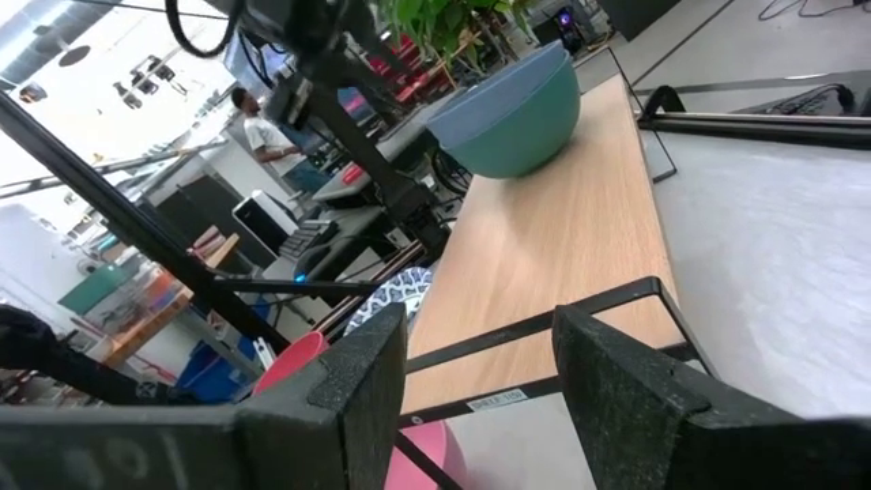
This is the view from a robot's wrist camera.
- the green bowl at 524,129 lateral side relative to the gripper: right
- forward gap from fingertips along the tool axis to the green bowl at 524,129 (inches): 14.2
